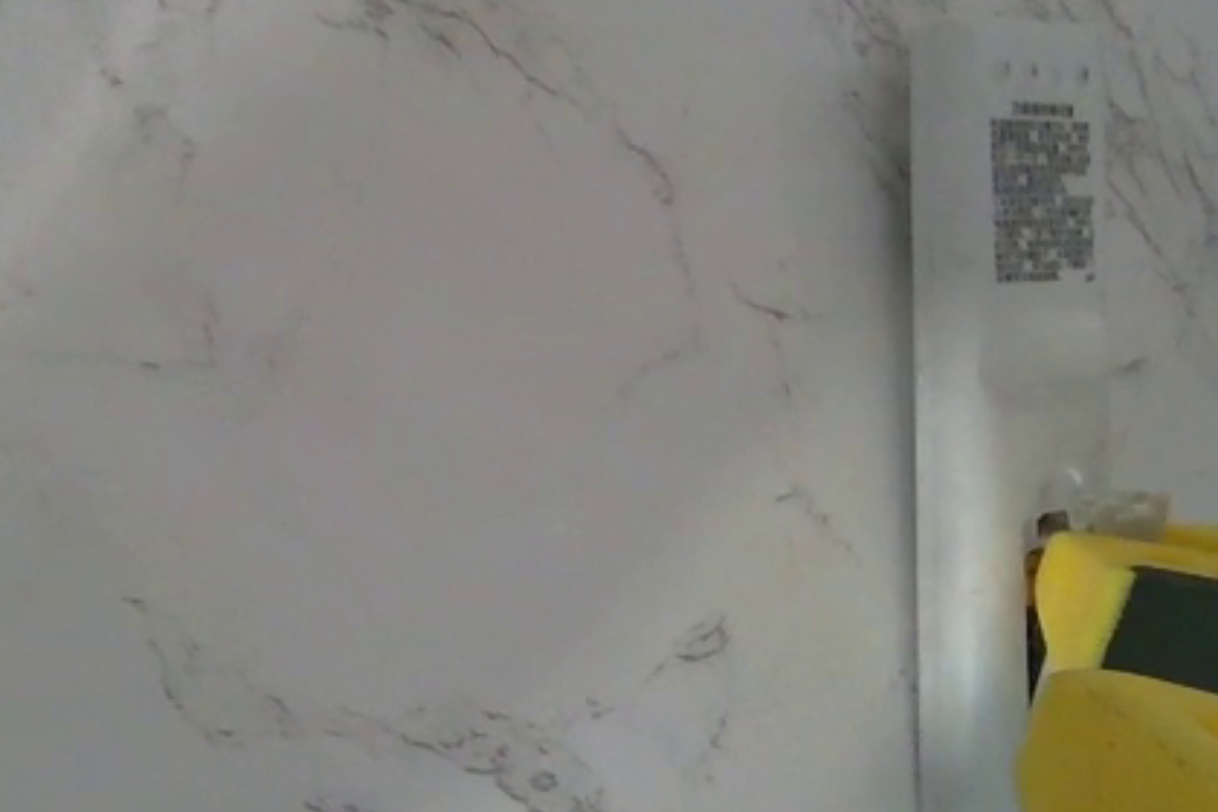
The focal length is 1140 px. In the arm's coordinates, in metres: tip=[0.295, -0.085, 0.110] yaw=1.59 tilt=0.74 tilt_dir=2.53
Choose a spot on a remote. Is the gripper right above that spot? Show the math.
Remote: at (1004, 404)
Where the gripper would land: (164, 581)
Gap right in the image: about 0.175 m
Gap up in the image: about 0.032 m
Image right, in the arm's axes = (cos(yaw), sin(yaw)) = (cos(1.59), sin(1.59)) = (-0.019, 1.000)
Image up, in the arm's axes = (-sin(yaw), cos(yaw)) = (-1.000, -0.019)
Move = gap right * image right + gap up * image up = 0.175 * (-0.019, 1.000) + 0.032 * (-1.000, -0.019) = (-0.035, 0.174) m
New position = tip + move = (0.295, -0.085) + (-0.035, 0.174) = (0.260, 0.089) m
Length of the move = sqrt((-0.035)^2 + 0.174^2) = 0.177 m
Lined up (within 0.02 m)? 0.177 >= 0.02, so no
